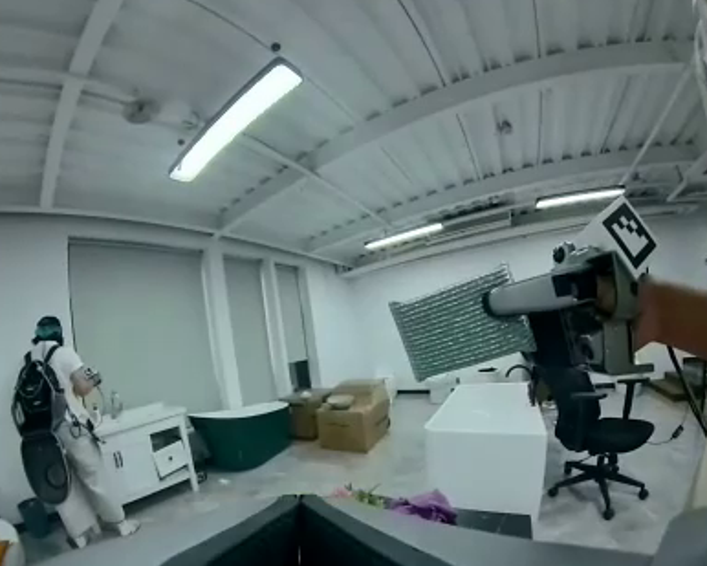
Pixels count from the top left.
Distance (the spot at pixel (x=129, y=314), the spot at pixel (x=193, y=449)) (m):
1.5
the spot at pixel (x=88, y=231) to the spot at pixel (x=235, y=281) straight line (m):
1.9
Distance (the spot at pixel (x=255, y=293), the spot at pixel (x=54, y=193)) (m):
2.7
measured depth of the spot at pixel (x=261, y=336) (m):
3.7
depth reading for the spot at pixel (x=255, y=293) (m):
3.8
